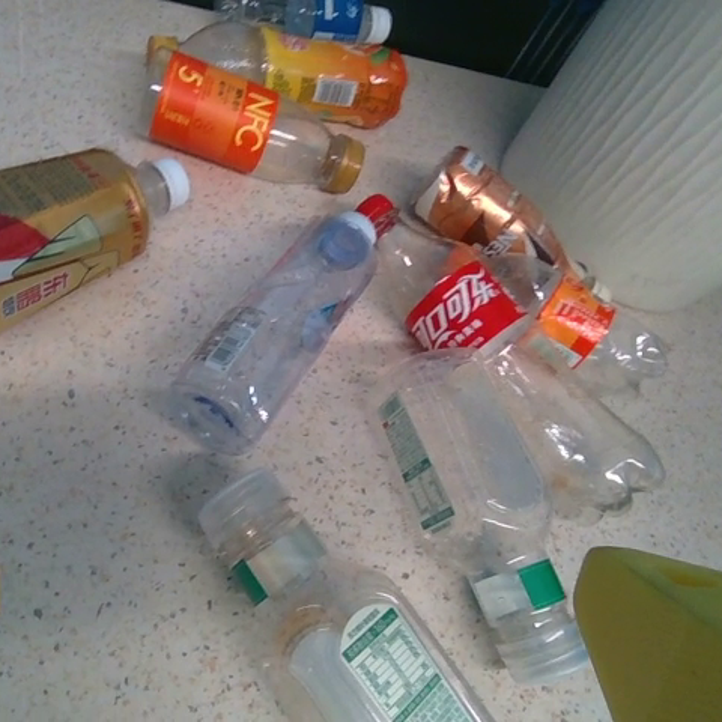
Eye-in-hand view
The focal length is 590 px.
(1) If a detector's box for the orange label at pixel x=217, y=116 landed squarely on the green-and-white label at pixel x=427, y=492, is the box displaced to the left or right of where it belongs?
Solution: right
(2) Suppose the wrist-camera picture is spun 180 degrees. Of the orange label at pixel x=217, y=116 or the green-and-white label at pixel x=427, y=492, which ends up closer to the image's bottom?
Solution: the orange label
(3) Were this image turned on its side counterclockwise, would the orange label at pixel x=217, y=116 be shown below or above the green-and-white label at pixel x=427, y=492?
Solution: below
